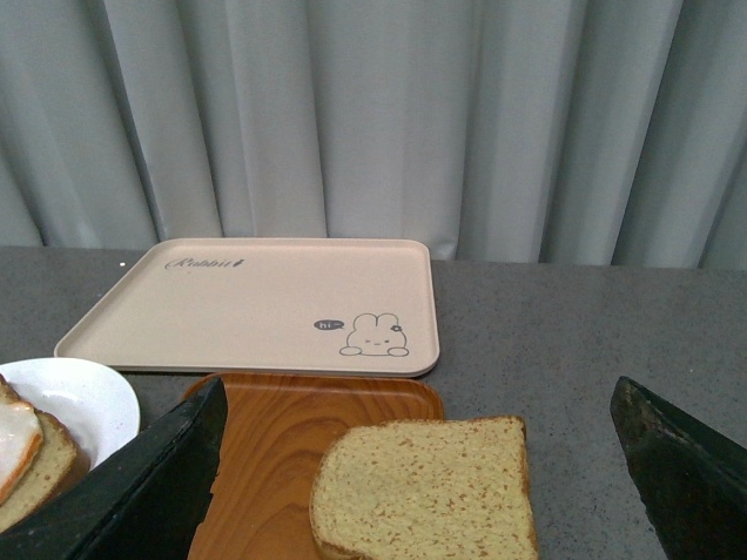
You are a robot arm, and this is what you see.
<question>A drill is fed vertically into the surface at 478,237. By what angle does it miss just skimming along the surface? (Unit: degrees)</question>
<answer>1</answer>
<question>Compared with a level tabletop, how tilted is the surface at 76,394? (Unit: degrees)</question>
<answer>33</answer>
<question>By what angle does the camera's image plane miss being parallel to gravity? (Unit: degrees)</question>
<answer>31</answer>
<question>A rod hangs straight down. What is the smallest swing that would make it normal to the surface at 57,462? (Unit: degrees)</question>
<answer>10</answer>
